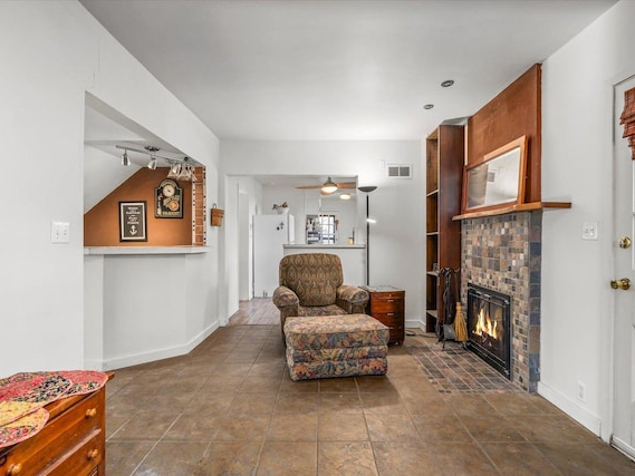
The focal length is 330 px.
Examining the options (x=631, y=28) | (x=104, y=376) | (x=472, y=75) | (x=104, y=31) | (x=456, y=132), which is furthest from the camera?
(x=456, y=132)

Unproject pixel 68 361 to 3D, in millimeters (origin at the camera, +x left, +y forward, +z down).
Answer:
(1377, 1895, 687)

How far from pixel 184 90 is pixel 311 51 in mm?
1370

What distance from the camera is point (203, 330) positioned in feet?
13.0

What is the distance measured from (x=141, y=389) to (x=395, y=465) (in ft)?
6.60

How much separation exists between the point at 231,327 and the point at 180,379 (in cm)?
172

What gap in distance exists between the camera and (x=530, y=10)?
1935mm

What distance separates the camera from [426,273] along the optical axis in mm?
4292

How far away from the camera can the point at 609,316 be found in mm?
1902

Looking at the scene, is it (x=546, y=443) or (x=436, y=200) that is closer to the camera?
(x=546, y=443)

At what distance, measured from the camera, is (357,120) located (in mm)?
3797

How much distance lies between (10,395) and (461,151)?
4.08 m

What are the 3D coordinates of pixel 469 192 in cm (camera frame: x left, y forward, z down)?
(-163, 353, -49)

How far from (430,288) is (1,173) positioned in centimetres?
407

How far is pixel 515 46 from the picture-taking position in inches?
90.3

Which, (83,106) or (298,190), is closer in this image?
(83,106)

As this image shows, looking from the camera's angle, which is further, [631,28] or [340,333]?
[340,333]

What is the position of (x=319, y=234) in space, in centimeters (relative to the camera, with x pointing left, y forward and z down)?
(-7, 900, -9)

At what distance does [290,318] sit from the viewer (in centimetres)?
326

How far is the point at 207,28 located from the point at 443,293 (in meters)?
3.37

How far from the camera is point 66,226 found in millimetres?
1867

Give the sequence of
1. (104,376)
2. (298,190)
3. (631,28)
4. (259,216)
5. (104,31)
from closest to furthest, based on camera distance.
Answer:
(104,376) < (631,28) < (104,31) < (259,216) < (298,190)

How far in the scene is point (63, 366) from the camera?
184cm
